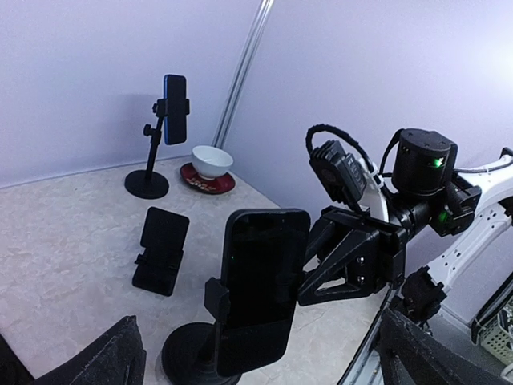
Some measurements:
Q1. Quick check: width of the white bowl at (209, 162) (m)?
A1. 0.114 meters

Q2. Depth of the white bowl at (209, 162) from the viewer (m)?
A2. 0.802 meters

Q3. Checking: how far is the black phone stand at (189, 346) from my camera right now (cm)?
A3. 33.2 centimeters

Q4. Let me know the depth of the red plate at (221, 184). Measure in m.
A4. 0.778 meters

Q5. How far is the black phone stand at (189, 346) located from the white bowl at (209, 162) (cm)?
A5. 55.6 centimeters

